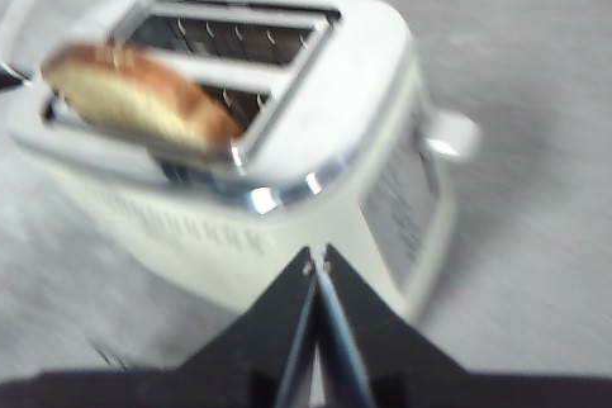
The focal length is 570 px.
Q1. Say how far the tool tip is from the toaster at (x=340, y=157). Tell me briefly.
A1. About 14.5 cm.

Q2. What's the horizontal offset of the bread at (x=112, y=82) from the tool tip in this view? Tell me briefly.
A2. Should be 10.6 cm left.

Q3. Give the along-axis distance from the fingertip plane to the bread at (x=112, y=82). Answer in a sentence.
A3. The bread at (x=112, y=82) is 18.2 cm ahead.

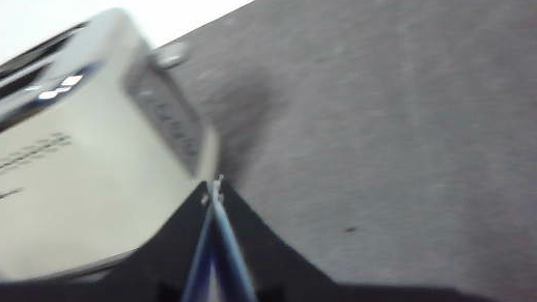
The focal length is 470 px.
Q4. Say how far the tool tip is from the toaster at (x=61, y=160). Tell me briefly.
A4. About 25.9 cm.

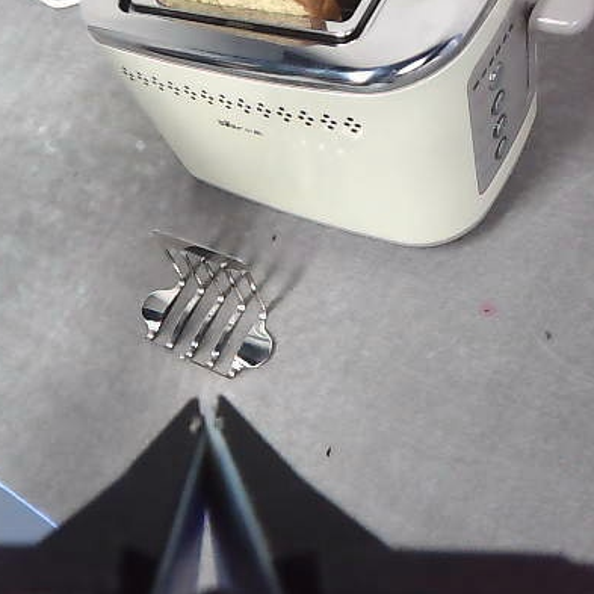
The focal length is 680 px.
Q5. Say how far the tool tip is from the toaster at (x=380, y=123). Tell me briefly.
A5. About 26.0 cm.

